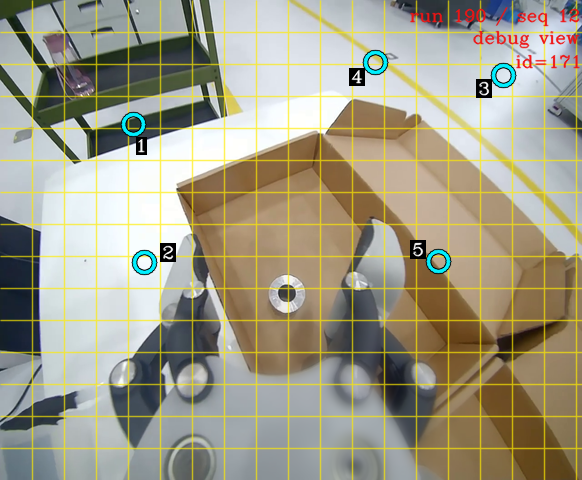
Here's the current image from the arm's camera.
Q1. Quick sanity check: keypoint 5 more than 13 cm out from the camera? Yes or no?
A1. yes

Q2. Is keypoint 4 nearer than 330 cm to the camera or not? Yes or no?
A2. yes

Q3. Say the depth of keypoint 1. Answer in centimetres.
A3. 106.8 cm

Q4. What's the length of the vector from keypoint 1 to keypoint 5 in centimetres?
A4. 137.6 cm

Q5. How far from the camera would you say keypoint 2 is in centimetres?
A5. 28.8 cm

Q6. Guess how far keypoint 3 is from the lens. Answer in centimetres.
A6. 171.0 cm

